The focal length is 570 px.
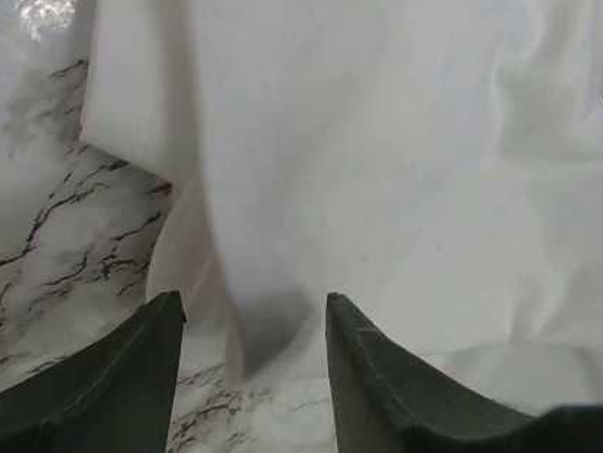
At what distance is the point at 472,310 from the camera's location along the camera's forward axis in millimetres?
197

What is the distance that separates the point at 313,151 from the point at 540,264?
0.101 metres

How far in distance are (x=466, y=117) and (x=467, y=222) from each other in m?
0.036

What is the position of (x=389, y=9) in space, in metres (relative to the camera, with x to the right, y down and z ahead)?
(0.023, -0.058, 0.153)

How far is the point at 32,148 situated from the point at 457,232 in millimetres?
132

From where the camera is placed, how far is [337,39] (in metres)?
0.150

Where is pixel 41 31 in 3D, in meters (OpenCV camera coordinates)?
(-0.069, -0.051, 0.146)

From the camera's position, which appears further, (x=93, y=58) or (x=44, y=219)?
(x=44, y=219)

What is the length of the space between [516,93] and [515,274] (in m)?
0.063

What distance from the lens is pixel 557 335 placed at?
0.674 feet

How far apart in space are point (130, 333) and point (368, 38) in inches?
3.83

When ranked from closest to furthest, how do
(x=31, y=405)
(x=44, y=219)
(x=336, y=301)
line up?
(x=31, y=405), (x=336, y=301), (x=44, y=219)

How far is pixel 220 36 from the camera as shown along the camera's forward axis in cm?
13.8

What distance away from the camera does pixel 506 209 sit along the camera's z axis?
196 mm

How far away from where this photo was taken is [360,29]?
0.151m

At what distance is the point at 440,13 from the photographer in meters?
0.157

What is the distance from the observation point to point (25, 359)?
0.165 m

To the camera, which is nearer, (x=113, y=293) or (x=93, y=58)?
(x=93, y=58)

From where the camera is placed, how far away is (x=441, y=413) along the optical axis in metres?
0.073

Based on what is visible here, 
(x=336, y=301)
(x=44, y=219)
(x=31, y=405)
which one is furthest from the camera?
(x=44, y=219)

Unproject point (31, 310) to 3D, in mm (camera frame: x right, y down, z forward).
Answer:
(-80, 25, 162)

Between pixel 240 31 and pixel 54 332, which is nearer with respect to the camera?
pixel 240 31

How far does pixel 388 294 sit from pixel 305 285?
0.033 meters
